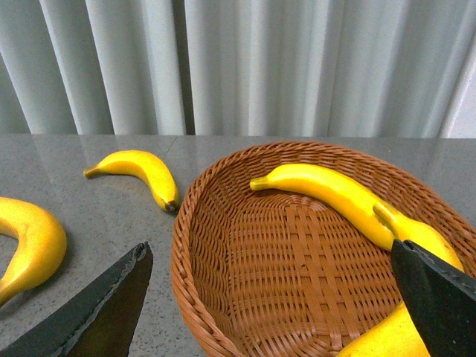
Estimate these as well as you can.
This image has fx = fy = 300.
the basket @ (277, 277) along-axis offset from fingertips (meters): 0.12
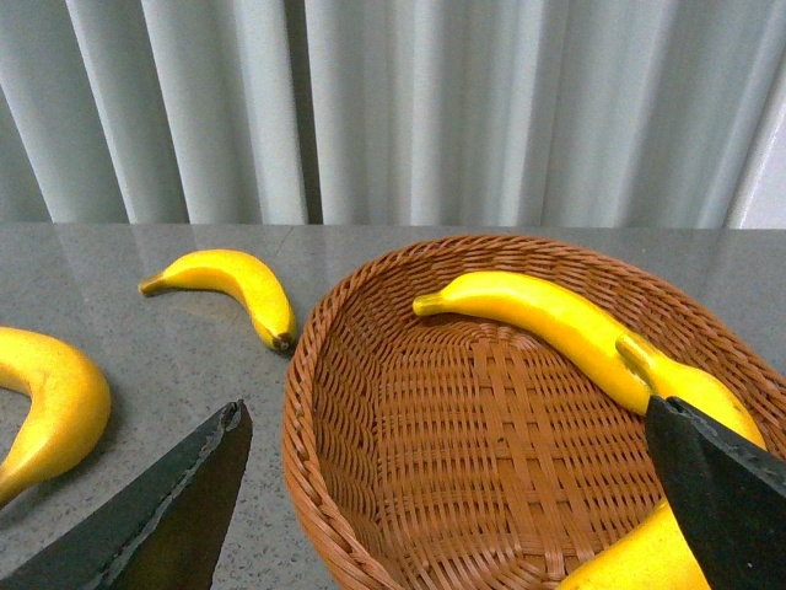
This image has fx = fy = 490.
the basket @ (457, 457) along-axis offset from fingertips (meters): 0.12
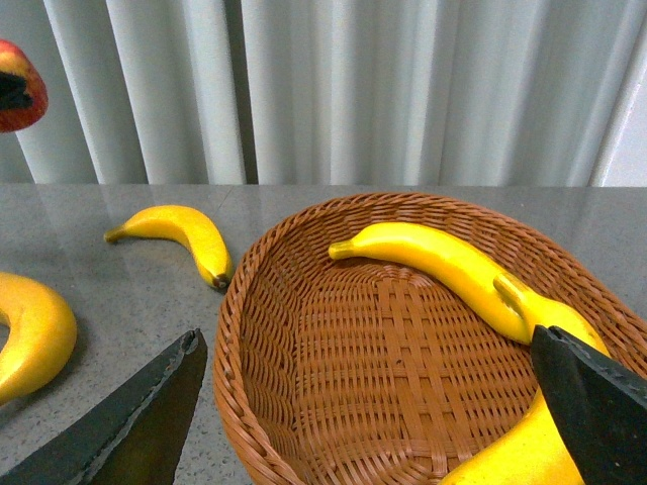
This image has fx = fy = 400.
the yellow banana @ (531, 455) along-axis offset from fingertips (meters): 0.03
